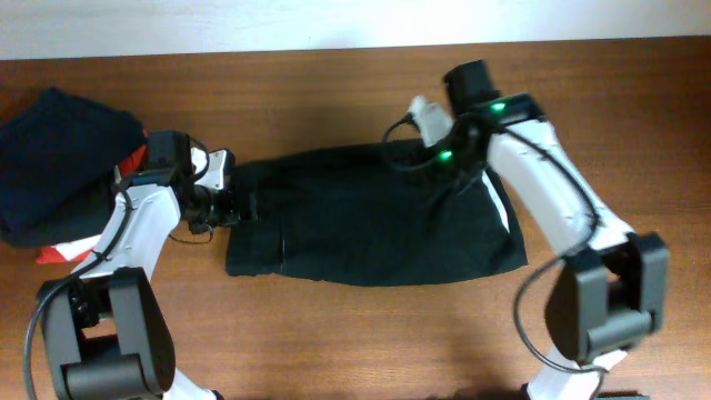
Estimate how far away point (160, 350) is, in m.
0.481
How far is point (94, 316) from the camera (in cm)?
49.4
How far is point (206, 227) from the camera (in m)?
0.814
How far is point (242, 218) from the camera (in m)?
0.801
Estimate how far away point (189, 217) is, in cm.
74.3
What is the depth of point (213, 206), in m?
0.779
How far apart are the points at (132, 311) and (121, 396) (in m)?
0.083
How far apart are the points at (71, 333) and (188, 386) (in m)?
0.197
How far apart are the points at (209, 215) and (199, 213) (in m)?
0.022
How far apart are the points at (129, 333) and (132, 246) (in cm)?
9.6
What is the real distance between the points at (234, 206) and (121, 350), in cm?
36.3
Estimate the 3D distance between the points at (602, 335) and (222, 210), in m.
0.556
